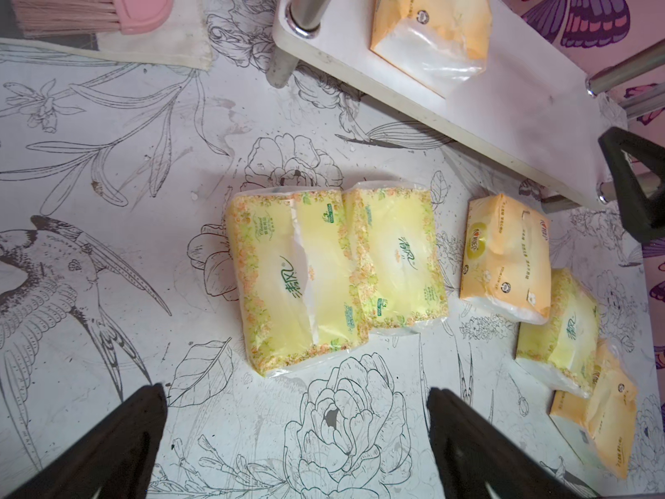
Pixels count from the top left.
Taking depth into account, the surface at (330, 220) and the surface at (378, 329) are 97mm apart.
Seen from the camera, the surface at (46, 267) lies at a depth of 163mm.
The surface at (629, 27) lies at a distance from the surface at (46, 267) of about 926mm.
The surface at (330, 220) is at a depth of 228mm.
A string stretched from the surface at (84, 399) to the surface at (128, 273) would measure 80mm.
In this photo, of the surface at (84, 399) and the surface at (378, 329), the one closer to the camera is the surface at (84, 399).
